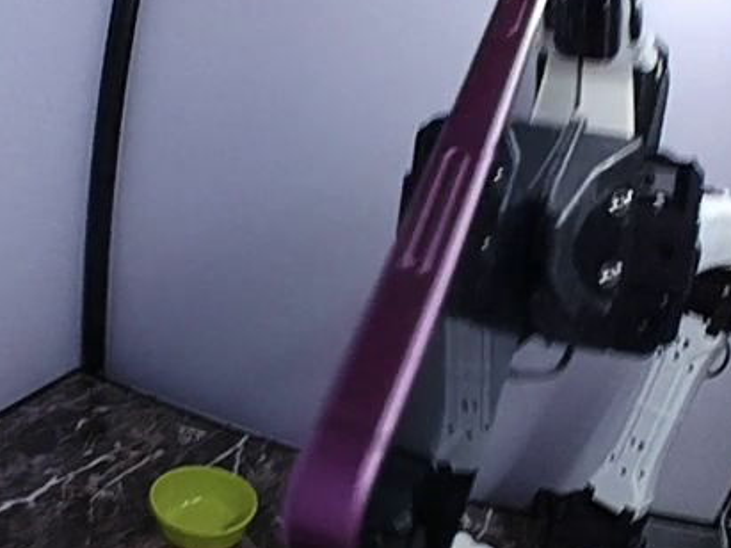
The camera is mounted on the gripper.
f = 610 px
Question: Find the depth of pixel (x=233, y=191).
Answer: Roughly 32.5 in

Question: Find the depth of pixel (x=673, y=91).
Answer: Roughly 25.2 in

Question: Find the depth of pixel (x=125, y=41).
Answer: Roughly 31.5 in

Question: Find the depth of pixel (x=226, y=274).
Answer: Roughly 33.7 in

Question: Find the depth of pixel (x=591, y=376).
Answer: Roughly 29.3 in

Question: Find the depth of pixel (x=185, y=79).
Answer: Roughly 31.8 in

